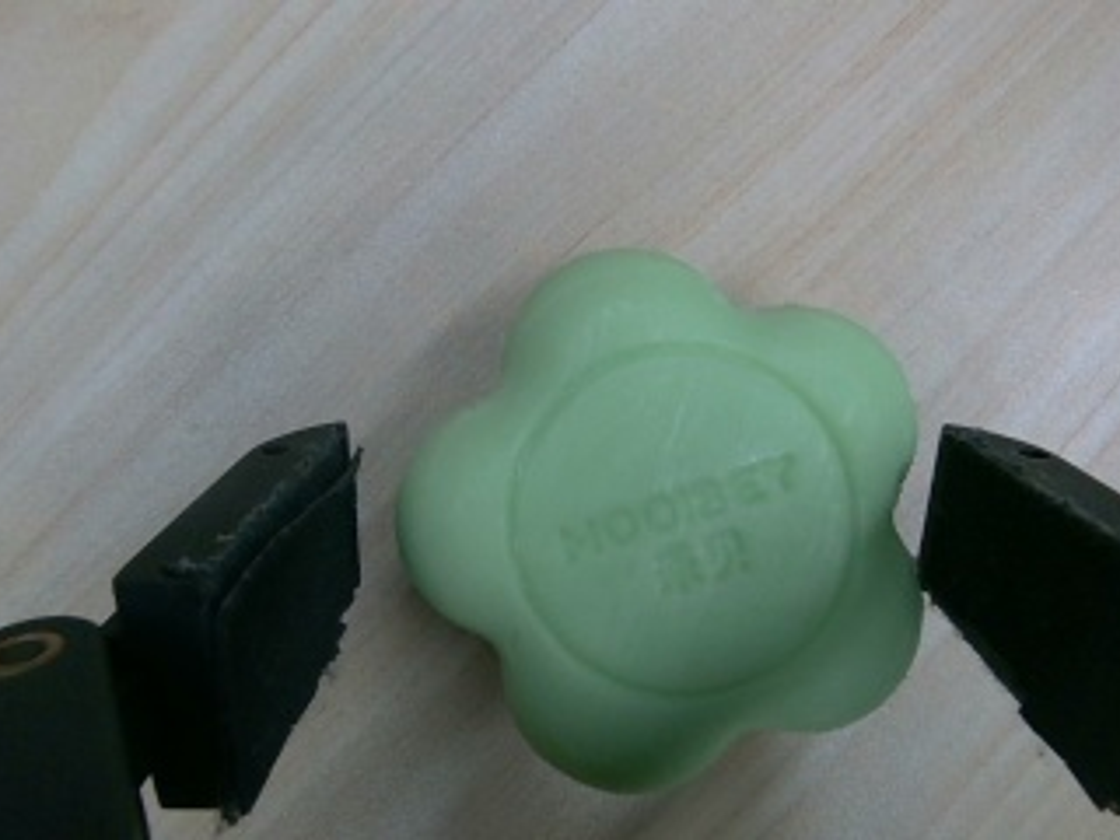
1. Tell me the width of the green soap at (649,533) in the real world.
Width-wise, the green soap at (649,533) comes in at 6 cm.
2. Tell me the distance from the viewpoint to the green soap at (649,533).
From the viewpoint of this photo, the green soap at (649,533) is 8 cm away.
